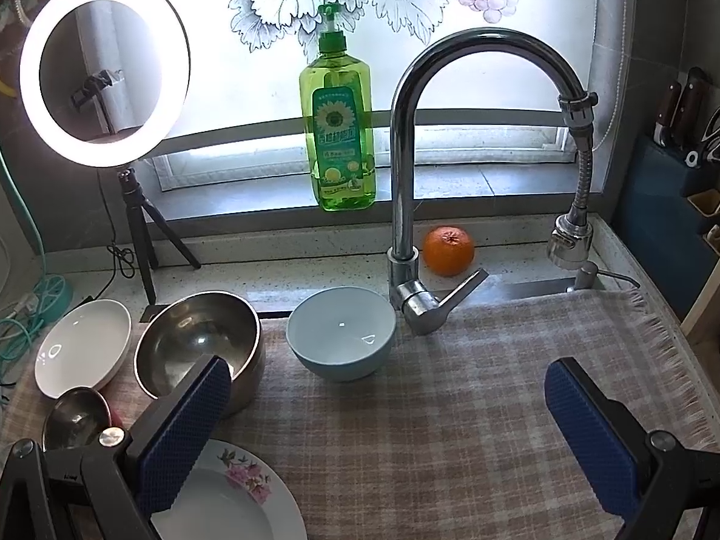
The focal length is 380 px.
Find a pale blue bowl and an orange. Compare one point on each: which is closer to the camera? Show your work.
Pale blue bowl: pixel (341, 340), depth ≈ 39.5 cm
Orange: pixel (448, 250), depth ≈ 51.5 cm
Comparison: 39.5 < 51.5
Answer: pale blue bowl
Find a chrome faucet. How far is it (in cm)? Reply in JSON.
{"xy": [403, 183], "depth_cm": 36.1}
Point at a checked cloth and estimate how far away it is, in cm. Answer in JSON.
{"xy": [445, 435], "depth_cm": 32.4}
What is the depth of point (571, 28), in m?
0.453
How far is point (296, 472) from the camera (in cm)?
29.6
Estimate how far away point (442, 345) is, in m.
0.408
